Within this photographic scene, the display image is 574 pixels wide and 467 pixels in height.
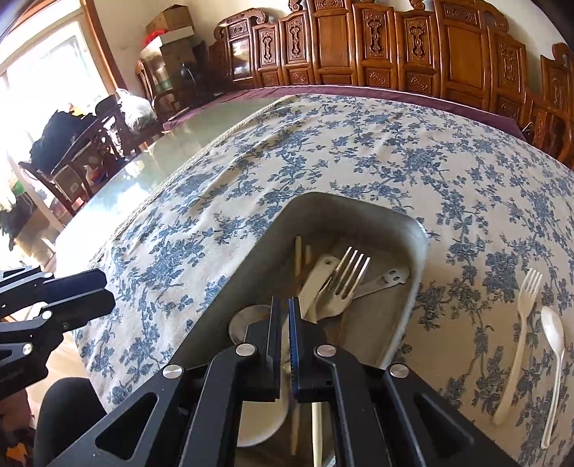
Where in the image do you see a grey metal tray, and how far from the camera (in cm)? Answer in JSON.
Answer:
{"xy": [410, 233], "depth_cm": 16.7}

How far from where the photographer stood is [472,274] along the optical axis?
171mm

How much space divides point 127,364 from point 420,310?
29.9cm

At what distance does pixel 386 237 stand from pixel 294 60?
56.42 inches

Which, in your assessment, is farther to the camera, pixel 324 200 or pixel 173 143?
pixel 173 143

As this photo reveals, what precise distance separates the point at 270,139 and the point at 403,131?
0.255 metres

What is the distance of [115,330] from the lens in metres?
0.211

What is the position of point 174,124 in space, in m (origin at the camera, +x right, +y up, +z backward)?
(-0.711, 0.709, -1.252)

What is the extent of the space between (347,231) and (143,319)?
9.49 inches

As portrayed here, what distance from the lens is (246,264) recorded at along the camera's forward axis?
0.574 feet

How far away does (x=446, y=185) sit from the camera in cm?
24.8

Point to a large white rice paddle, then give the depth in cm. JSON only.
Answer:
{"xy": [316, 279], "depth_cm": 18.8}

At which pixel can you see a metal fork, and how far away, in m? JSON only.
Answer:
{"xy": [342, 284], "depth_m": 0.182}

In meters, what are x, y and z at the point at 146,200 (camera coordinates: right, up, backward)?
(-0.278, 0.070, -0.398)

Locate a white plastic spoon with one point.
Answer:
(553,329)

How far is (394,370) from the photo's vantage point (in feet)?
0.210

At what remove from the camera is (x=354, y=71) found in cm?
99.9

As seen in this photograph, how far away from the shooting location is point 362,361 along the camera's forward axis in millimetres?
151

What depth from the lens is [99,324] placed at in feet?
0.727

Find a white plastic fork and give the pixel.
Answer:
(527,301)

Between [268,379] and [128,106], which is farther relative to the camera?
[128,106]

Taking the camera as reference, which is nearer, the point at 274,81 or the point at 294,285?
the point at 294,285
